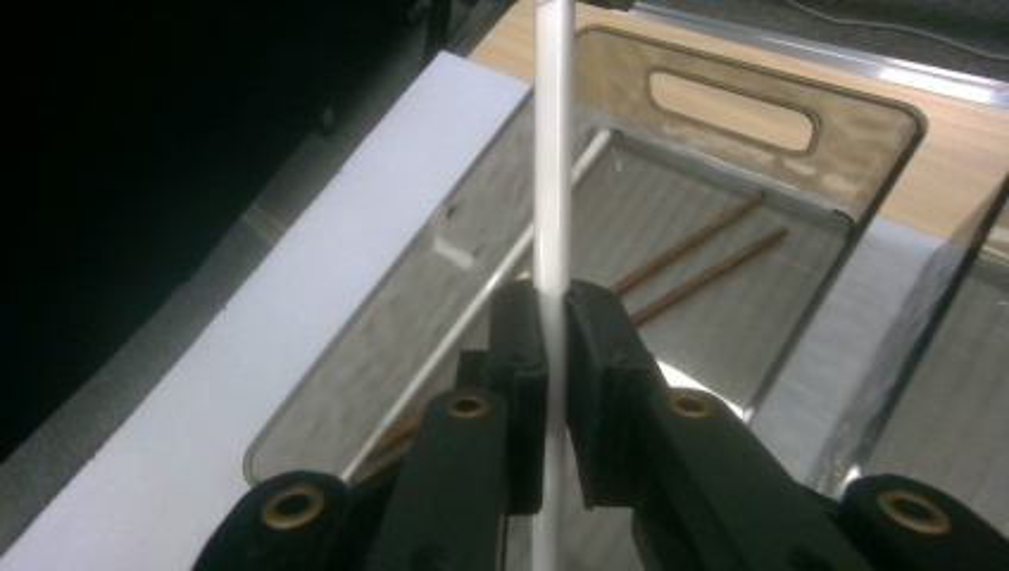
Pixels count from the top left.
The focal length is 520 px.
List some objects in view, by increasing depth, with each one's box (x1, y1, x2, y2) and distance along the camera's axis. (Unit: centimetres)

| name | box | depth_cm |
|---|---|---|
| transparent gray plastic tray | [857, 207, 1009, 535] | 20.9 |
| brown wooden chopstick | [631, 228, 788, 326] | 26.1 |
| brown wooden chopstick | [612, 190, 766, 295] | 26.8 |
| brown wooden chopstick | [366, 414, 421, 459] | 27.1 |
| transparent gray plastic tray | [245, 29, 923, 481] | 29.2 |
| white paper sheet | [0, 55, 528, 571] | 31.1 |

